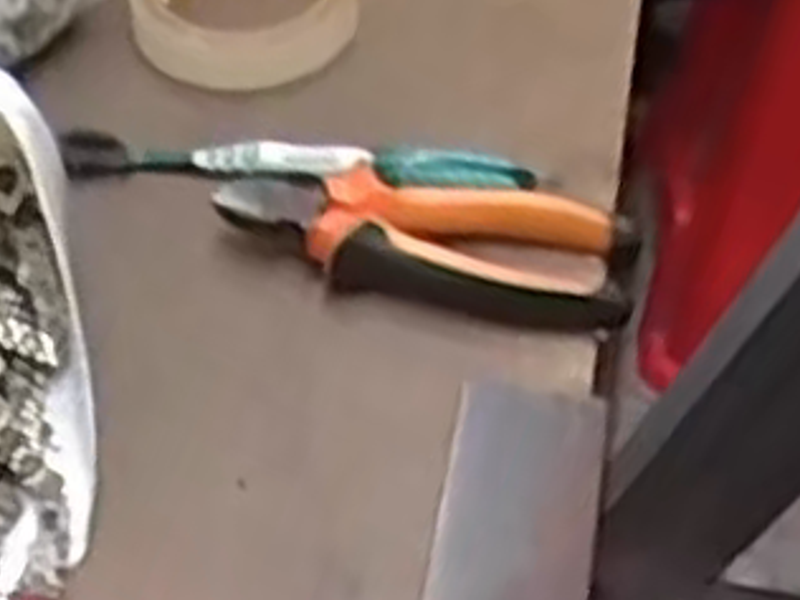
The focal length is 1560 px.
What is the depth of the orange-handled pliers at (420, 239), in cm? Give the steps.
Edges: (211, 196), (618, 250)
Actual size across the view ≈ 15.2 cm
Size in pixels = √((618 - 211)² + (250 - 196)²) = 411 px
Depth = focal length · actual size / size in pixels = 1560 · 15.2 / 411 = 57.7 cm
